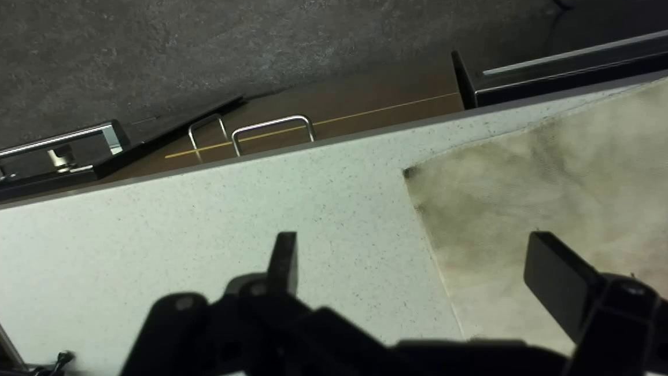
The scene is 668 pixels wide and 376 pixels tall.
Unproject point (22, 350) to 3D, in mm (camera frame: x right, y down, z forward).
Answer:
(-475, 249, 641)

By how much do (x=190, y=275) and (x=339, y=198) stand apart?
0.216 m

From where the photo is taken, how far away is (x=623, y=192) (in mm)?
349

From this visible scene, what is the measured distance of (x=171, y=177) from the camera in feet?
1.482

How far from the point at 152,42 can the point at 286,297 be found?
1502mm

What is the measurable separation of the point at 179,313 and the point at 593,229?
1.213ft

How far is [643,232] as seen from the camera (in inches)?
14.07

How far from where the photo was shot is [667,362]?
0.376ft

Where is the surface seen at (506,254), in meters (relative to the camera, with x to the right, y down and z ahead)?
(0.159, 0.061, 0.393)

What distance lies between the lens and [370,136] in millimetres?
385

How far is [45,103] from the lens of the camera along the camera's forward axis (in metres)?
1.590

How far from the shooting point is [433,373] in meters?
0.079

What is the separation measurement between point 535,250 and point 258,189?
315 millimetres

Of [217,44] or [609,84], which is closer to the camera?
[609,84]

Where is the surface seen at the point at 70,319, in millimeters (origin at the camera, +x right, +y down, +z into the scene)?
(-367, 183, 585)

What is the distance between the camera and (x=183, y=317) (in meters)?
0.102

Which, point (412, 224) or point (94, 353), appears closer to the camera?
point (412, 224)

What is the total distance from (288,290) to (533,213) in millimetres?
313

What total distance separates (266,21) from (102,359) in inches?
40.03

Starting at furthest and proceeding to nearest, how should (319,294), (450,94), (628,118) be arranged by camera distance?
(450,94), (319,294), (628,118)

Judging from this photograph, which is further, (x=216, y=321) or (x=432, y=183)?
(x=432, y=183)

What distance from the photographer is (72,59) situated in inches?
58.80

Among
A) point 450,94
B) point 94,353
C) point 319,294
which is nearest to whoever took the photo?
point 319,294
